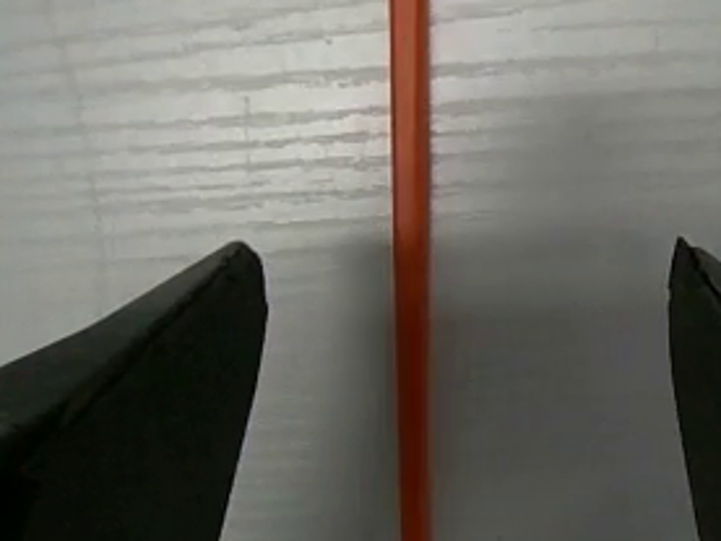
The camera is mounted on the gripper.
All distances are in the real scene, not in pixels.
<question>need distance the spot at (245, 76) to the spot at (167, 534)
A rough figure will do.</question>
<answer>The distance is about 94 millimeters.</answer>
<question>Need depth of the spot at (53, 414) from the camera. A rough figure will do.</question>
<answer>Approximately 91 millimeters.</answer>
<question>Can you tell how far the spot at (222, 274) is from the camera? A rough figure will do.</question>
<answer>Estimated at 134 millimeters.</answer>
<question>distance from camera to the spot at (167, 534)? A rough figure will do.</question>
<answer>I'd estimate 117 millimeters.</answer>
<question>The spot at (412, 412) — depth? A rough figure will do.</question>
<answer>188 millimeters or so.</answer>
